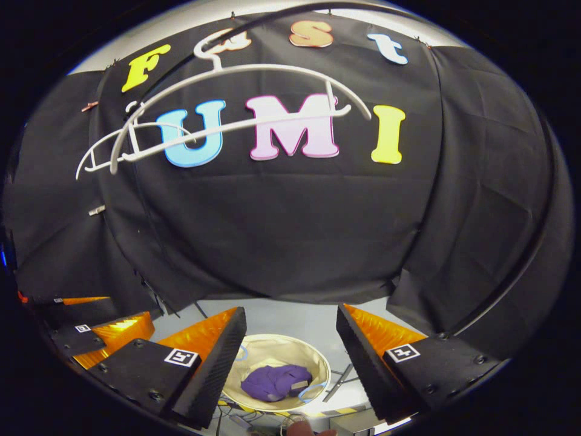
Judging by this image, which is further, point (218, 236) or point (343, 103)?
point (218, 236)

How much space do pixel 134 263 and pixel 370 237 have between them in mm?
1411

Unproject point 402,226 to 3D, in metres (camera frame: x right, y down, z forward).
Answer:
(0.578, 0.045, 0.894)

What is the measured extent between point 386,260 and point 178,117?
1.321m

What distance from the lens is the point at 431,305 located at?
0.839 metres

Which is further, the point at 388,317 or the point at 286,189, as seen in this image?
the point at 388,317

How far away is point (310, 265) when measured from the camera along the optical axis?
0.982 meters

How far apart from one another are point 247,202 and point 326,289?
2.523ft

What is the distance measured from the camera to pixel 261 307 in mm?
1122

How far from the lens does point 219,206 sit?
788mm

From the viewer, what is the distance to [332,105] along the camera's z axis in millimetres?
206

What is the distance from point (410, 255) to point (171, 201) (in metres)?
1.331

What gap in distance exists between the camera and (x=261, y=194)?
0.770 meters

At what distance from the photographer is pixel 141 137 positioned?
2.049 feet

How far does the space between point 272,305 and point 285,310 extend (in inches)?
3.73

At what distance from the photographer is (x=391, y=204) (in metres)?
0.827

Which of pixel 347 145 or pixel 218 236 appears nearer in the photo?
pixel 347 145

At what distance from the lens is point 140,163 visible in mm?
663

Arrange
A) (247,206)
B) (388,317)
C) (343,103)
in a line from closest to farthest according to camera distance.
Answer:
1. (343,103)
2. (247,206)
3. (388,317)

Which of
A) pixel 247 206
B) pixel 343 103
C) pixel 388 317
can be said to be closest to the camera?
pixel 343 103

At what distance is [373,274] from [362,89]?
1.108 metres

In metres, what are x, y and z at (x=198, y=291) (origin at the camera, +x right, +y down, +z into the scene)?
(-0.596, 0.541, 1.089)

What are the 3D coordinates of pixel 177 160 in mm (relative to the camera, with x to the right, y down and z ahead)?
(-466, -271, 677)
